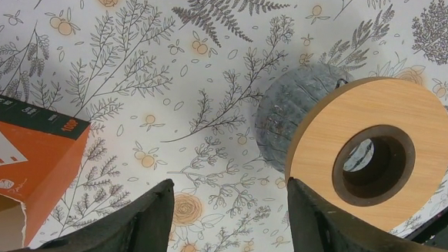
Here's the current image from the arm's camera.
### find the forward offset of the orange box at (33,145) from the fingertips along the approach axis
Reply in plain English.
0.050 m in the pointing direction.

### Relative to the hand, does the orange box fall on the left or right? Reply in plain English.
Left, I think.

